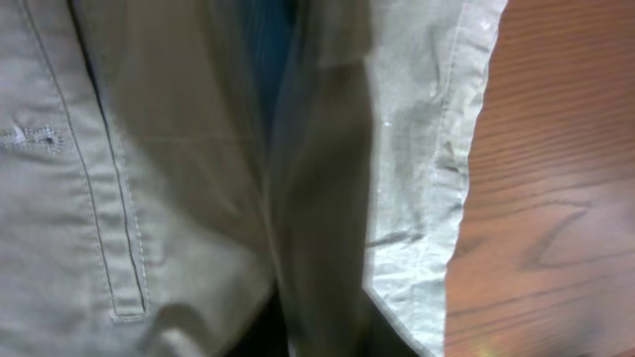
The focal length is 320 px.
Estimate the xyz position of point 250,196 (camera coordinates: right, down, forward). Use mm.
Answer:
(-35, 9, 164)

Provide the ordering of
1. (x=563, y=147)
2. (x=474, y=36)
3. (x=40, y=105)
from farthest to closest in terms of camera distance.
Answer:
(x=563, y=147)
(x=474, y=36)
(x=40, y=105)

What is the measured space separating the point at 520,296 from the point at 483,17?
0.204 metres

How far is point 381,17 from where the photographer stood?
14.4cm

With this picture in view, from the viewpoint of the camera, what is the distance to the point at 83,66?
0.420 feet

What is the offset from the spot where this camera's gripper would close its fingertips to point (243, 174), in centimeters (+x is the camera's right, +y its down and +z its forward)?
(-3.7, -3.6, 6.5)

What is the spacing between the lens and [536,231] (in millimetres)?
222

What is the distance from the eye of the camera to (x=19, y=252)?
0.151 metres

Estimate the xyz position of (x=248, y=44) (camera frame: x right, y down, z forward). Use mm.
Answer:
(-31, -59, 140)

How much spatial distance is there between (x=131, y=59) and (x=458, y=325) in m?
0.265

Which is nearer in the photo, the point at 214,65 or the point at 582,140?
the point at 214,65

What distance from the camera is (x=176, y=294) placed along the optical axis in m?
0.176

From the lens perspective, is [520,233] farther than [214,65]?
Yes

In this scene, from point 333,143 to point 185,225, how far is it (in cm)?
8.7

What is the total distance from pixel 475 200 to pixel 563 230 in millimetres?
86

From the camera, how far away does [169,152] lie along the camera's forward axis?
152 mm

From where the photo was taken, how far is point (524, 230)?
21.9 centimetres

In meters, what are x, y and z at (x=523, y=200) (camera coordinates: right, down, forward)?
(0.133, 0.014, 0.208)

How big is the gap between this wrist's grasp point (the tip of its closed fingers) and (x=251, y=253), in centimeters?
8.8

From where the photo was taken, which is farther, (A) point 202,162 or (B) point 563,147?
(B) point 563,147

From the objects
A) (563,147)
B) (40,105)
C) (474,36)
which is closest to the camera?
(40,105)

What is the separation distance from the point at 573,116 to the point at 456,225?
96mm

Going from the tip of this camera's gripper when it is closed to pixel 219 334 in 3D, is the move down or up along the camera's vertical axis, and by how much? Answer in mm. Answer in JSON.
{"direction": "down", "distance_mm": 58}

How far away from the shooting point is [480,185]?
0.642 feet

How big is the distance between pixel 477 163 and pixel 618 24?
105mm

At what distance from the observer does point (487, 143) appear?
0.608 ft

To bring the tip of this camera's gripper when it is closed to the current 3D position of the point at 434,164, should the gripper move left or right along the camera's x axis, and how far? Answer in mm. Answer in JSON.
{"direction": "right", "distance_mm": 64}
